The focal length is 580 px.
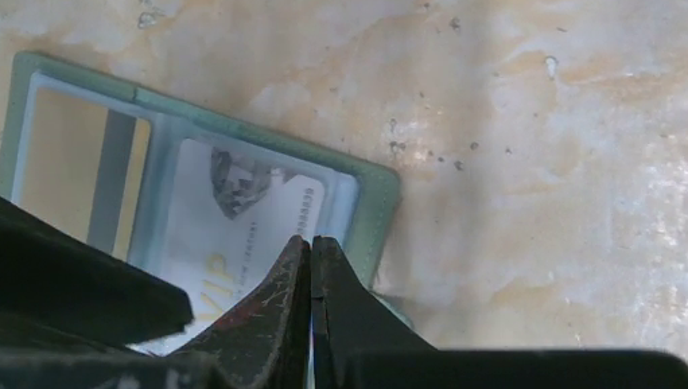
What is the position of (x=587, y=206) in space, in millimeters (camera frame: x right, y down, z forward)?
(71, 3, 171)

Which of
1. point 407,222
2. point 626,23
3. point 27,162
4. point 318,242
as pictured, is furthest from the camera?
point 27,162

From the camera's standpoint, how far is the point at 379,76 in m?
0.184

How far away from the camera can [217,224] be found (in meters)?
0.210

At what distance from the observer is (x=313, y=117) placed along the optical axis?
7.58 inches

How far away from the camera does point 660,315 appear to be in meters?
0.170

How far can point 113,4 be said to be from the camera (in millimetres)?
209

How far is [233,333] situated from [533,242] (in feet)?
0.387

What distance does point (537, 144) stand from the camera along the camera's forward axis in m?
0.173

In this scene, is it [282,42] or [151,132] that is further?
[151,132]

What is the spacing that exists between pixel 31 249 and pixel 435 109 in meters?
0.120

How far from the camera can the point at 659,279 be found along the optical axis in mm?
169

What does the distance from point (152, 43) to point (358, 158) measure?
8.7cm

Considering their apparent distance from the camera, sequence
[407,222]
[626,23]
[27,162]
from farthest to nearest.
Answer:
[27,162]
[407,222]
[626,23]

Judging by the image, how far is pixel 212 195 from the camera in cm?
20.9

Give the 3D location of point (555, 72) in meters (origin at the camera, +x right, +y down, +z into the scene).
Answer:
(0.061, -0.036, 0.168)

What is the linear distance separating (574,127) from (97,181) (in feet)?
0.564

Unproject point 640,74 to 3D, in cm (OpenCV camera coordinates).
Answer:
(8.2, -3.3, 16.1)

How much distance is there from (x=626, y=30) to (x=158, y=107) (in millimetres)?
155

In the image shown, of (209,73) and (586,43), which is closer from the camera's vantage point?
(586,43)

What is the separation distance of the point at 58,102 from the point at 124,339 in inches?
4.20

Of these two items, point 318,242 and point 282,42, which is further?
point 282,42

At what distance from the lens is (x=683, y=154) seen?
0.162 meters
